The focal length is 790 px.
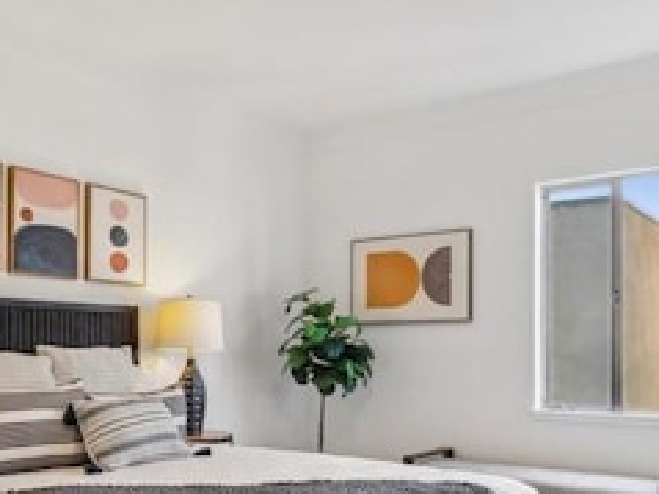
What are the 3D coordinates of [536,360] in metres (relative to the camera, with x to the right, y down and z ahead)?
(1.14, 0.66, 4.60)

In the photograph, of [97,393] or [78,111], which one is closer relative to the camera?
[97,393]

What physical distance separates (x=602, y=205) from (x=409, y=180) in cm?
112

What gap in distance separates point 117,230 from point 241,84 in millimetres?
1114

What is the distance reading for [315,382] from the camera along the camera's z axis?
4.74 meters

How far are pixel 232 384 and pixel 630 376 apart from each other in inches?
87.6

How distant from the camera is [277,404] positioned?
5064mm

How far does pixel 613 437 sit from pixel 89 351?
2758mm

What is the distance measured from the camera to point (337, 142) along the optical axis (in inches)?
213

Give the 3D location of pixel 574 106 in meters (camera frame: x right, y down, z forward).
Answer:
(1.29, -0.72, 4.61)

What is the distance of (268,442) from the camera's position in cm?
494

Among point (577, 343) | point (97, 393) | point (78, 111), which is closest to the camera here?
point (97, 393)

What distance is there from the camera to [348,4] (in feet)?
11.7

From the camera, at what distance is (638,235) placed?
458cm

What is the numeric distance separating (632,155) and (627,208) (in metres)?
0.31

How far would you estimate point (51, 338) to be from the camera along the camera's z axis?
11.5 ft

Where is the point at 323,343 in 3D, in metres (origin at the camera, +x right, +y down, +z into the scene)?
(-0.05, 0.59, 4.70)

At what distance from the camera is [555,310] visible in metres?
4.70

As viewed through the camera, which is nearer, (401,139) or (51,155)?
(51,155)

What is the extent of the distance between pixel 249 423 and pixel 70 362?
1769 mm

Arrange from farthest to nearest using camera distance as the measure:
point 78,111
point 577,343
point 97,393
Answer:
point 577,343 → point 78,111 → point 97,393

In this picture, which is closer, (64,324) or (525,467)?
(64,324)

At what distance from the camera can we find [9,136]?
3.54 metres
